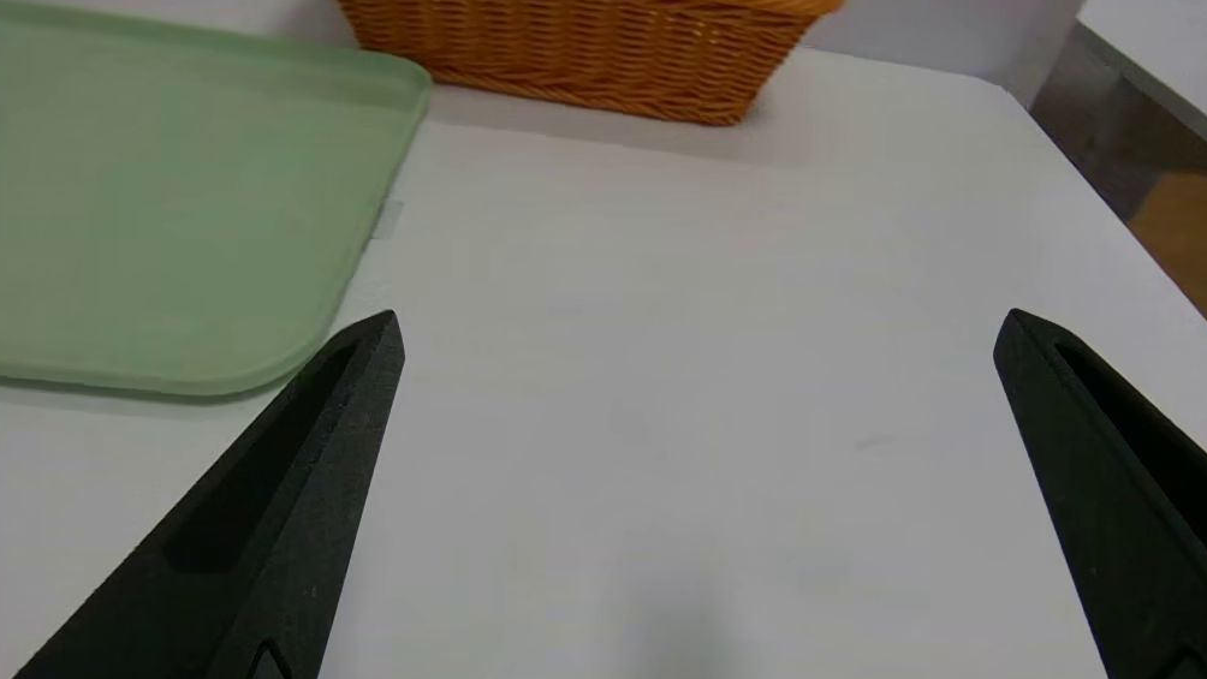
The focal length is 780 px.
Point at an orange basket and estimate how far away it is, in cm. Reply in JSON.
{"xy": [647, 23], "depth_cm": 40.2}
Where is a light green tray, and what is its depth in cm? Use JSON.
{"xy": [123, 170], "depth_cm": 33.5}
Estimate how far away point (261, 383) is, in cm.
26.0
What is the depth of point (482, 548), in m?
0.23
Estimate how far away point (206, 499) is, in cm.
8.0
